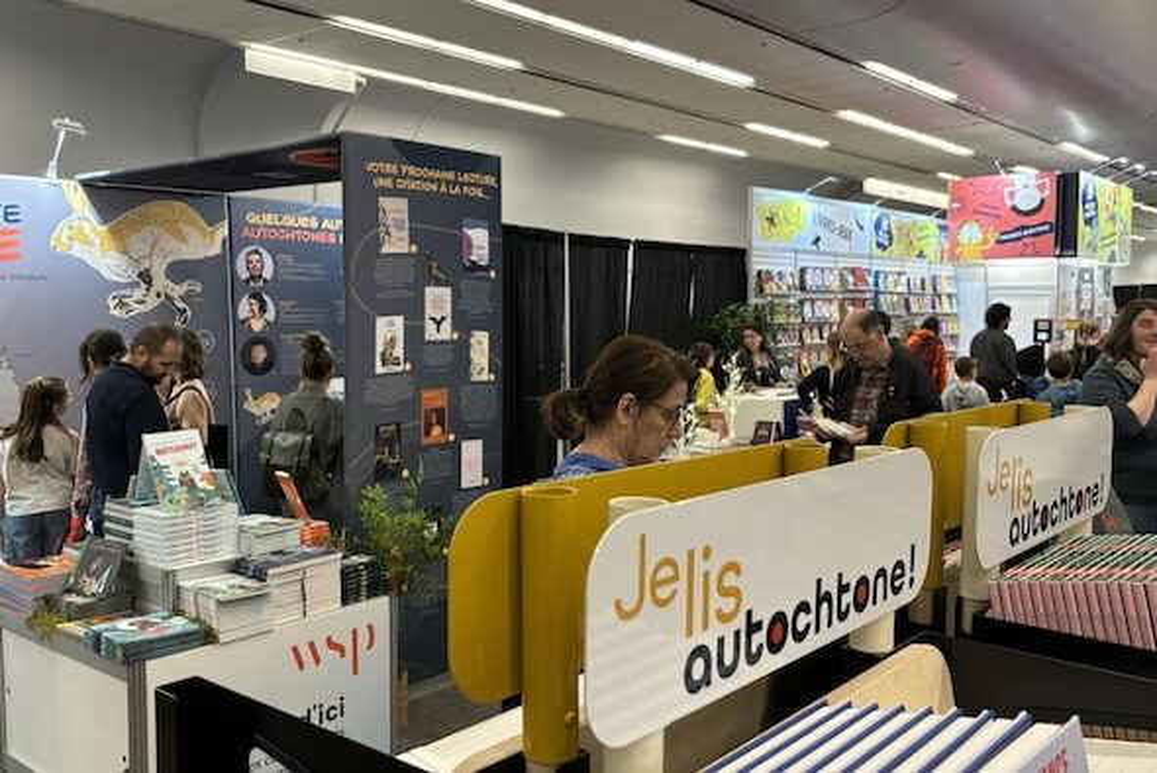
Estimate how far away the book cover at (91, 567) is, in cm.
329.5
